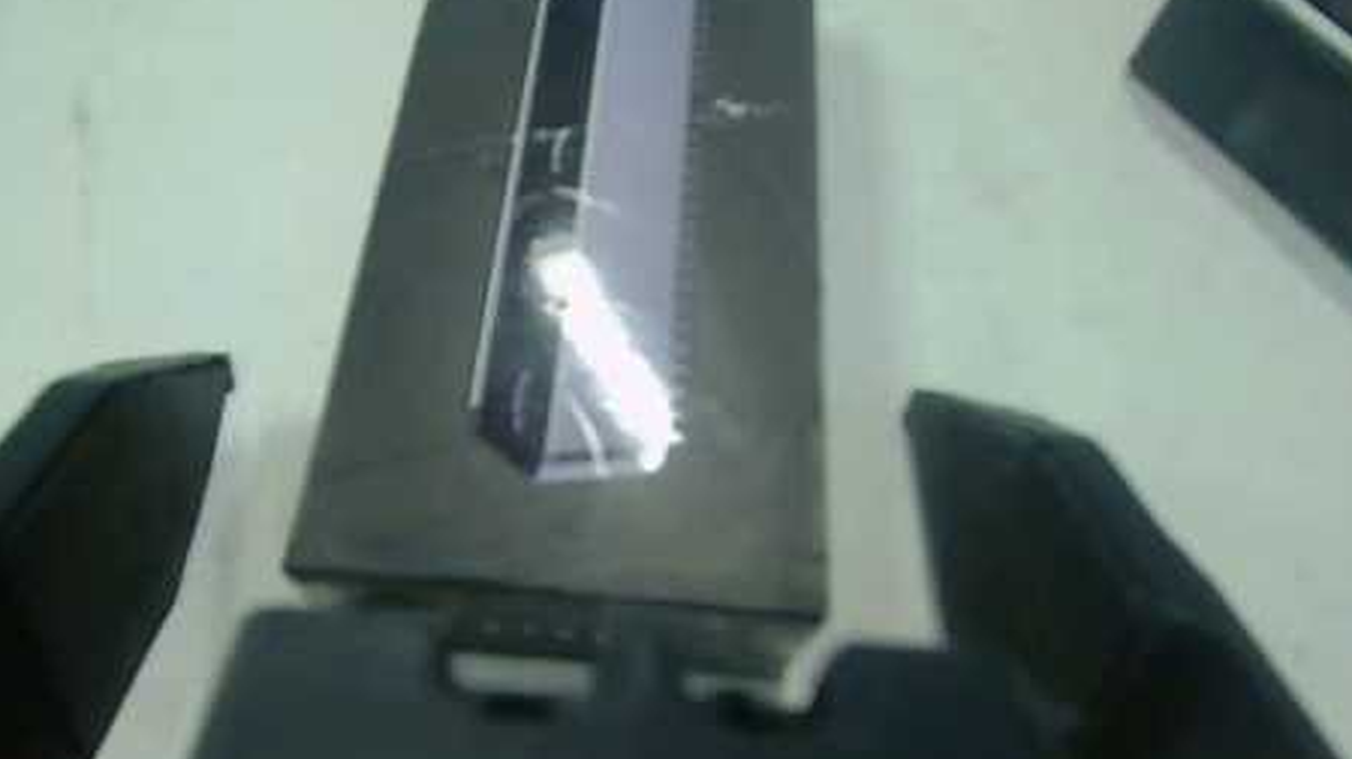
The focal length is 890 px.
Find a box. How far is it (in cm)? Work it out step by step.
Position in the image: (570, 438)
Opposite edges: (360, 271), (817, 281)
Span in the image = sqrt((817 - 360)**2 + (281 - 271)**2) = 457 px
Physical span ~ 5.3 cm
Depth = focal length * physical span / span in the image = 890 * 5.3 / 457 = 10.3 cm
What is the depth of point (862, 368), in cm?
12.3
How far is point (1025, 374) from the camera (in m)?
0.121
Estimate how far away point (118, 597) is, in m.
0.086
